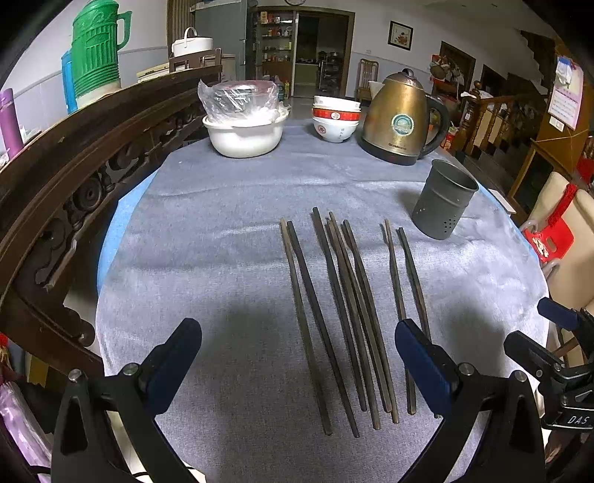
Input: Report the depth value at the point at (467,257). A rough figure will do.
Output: 0.29 metres
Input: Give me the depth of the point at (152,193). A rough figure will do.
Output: 0.34 metres
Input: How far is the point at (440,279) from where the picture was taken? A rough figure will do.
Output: 0.26 metres
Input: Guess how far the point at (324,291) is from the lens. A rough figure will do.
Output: 0.24 metres
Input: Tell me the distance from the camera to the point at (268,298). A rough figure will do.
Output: 0.23 metres
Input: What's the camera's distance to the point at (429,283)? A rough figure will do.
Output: 0.26 metres
